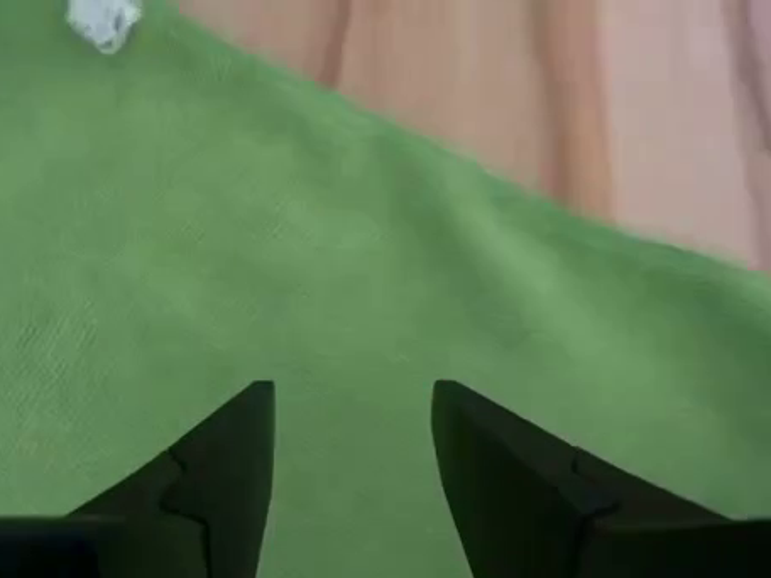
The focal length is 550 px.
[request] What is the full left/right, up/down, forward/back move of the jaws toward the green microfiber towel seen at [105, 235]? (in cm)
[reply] 7.6 cm to the left; 1.6 cm up; 7.6 cm forward.
